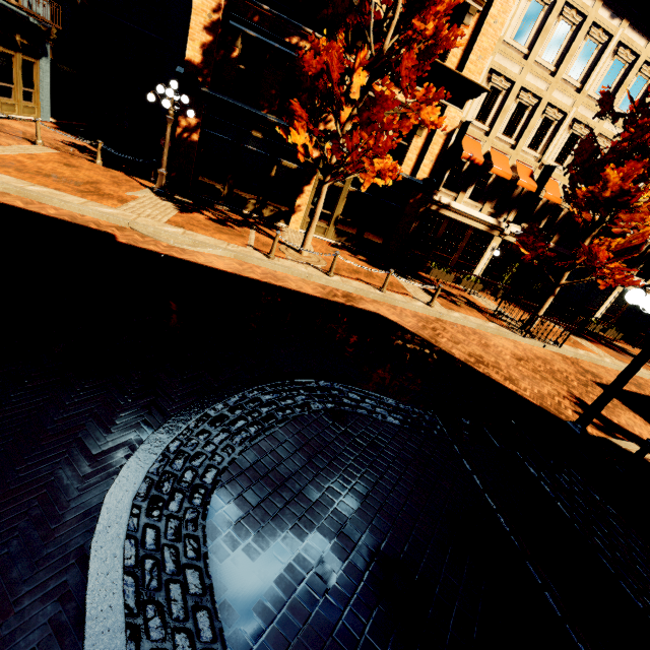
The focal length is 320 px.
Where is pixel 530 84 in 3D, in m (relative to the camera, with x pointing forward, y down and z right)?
(14.30, -10.57, 9.05)

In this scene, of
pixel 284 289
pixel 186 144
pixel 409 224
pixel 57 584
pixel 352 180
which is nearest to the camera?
pixel 57 584

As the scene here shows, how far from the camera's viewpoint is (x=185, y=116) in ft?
41.3

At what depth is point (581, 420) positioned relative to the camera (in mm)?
5184

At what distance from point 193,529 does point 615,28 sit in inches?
886

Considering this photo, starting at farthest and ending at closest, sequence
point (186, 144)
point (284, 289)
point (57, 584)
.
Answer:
point (186, 144)
point (284, 289)
point (57, 584)

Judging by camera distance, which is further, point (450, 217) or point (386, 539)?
point (450, 217)

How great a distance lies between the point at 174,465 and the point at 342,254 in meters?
12.2

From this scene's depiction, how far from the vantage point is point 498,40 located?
1333 centimetres

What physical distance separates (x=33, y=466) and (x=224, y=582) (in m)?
1.99

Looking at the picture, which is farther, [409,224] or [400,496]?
[409,224]

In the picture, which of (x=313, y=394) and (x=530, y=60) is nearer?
(x=313, y=394)

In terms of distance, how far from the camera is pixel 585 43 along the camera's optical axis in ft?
46.0

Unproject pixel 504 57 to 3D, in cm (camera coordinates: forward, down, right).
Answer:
(1371, -1129, 756)

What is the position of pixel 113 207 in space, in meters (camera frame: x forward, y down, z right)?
(9.11, -3.29, -5.94)

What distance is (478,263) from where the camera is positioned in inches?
719

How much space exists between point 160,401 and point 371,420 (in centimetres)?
301

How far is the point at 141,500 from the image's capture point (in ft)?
9.64

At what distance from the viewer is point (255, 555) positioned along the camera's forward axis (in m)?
2.87

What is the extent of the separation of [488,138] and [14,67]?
2168 centimetres

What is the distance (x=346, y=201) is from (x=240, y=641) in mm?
15361

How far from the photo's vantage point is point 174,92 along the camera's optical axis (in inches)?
428

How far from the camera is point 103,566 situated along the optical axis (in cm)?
242
